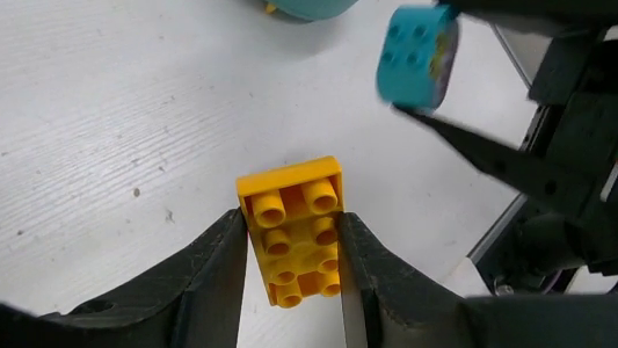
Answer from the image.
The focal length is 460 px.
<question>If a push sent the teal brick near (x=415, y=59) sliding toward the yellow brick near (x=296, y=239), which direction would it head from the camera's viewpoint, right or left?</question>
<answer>left</answer>
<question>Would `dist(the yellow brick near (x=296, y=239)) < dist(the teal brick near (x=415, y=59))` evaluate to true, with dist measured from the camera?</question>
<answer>yes</answer>
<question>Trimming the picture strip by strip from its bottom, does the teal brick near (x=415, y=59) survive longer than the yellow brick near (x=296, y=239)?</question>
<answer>yes</answer>
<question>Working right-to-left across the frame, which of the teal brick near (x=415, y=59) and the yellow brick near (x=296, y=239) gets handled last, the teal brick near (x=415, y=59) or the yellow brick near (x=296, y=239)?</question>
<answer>the yellow brick</answer>
